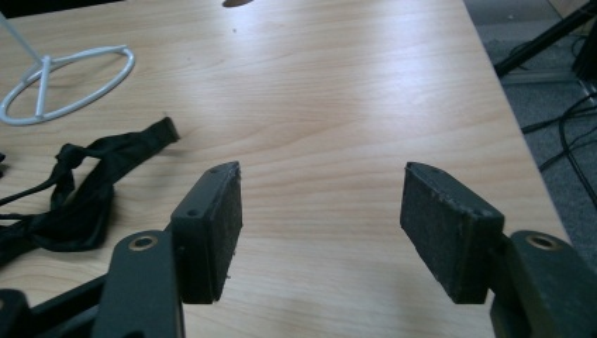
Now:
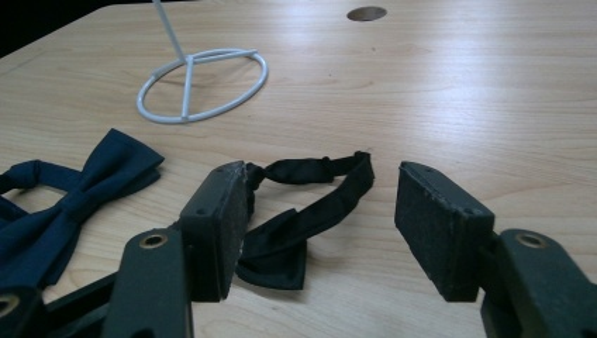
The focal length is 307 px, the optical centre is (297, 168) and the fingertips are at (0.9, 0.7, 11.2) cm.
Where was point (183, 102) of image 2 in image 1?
[38, 102]
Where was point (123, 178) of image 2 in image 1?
out of view
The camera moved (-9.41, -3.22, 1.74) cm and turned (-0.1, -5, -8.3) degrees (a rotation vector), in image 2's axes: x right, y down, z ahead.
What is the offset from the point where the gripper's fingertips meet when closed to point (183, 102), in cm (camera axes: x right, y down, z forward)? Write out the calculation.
Same point in image 1: (38, 102)
Lens distortion: small
Without the rotation = (38, 102) rotated by (0.1, 5, 8.3) degrees = (92, 73)
Disparity in x = 92 - 183 = -91 px
Pixels from centre = 92 - 297 = -205 px
Depth = (focal length * move right - pixels from centre * move ahead) / disparity = (307 * (-9.41) - (-205) * 1.74) / (-91) = (-2888.87 - (-356.7)) / (-91) = -2532.17 / (-91) = 27.8 cm
Right of the camera = (x - centre x) * depth / focal length = (183 - 297) * 27.8 / 307 = -10.3 cm
Down from the camera = (y - centre y) * depth / focal length = (102 - 168) * 27.8 / 307 = -6.0 cm
From the fingertips = (right, down, depth) - fingertips = (-10.3, -6.0, 27.8) - (0.9, 0.7, 11.2) = (-11.2, -6.7, 16.6) cm
Between the fingers? no
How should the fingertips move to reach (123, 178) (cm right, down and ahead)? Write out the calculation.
Same point in image 1: out of view, so can't triangulate
Estimated depth ≈ 21.2 cm
Right of the camera ≈ -12.2 cm
Down from the camera ≈ 0.7 cm
From the fingertips = (right, down, depth) - fingertips = (-12.2, 0.7, 21.2) - (0.9, 0.7, 11.2) = (-13.1, 0.0, 10.0) cm
Between the fingers? no
